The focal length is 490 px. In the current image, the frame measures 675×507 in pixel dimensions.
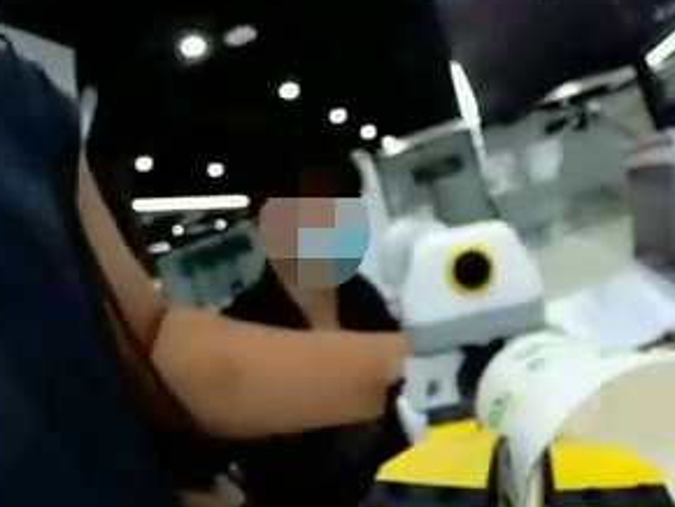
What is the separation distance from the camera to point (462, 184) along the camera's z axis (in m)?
6.65

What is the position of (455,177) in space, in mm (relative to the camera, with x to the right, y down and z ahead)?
(1623, -1055, 6685)

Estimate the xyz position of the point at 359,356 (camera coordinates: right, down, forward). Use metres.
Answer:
(0.015, 0.082, 0.393)

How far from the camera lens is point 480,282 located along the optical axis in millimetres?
252

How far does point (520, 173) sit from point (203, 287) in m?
4.57

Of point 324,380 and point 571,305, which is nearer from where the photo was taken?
point 324,380

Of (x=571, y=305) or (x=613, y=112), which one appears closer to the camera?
(x=571, y=305)

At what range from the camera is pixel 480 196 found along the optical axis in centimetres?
652.9

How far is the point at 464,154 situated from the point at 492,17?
239.44 inches

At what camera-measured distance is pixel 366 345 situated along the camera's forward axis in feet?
1.30

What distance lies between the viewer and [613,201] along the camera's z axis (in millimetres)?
5589

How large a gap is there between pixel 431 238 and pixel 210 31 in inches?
138.47

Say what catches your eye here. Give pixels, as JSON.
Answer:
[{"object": "white paper cup", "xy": [657, 419]}]

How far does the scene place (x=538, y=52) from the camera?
0.68 metres

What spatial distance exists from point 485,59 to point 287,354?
669 mm

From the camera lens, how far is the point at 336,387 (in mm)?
392

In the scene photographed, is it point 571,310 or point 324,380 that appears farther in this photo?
point 571,310

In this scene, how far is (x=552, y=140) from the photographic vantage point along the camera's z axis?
5.90m
